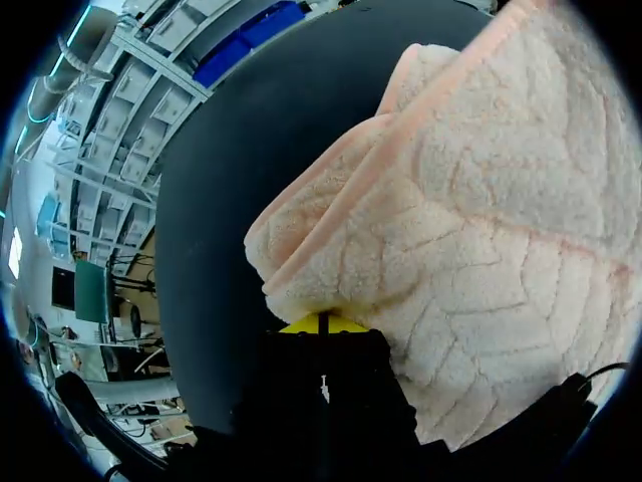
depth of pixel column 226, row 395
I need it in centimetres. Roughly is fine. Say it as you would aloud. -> fifteen centimetres
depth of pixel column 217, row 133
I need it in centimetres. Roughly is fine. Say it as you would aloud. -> twenty-five centimetres
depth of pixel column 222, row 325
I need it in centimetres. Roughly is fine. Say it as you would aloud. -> sixteen centimetres
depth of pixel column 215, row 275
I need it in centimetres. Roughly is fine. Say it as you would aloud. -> eighteen centimetres
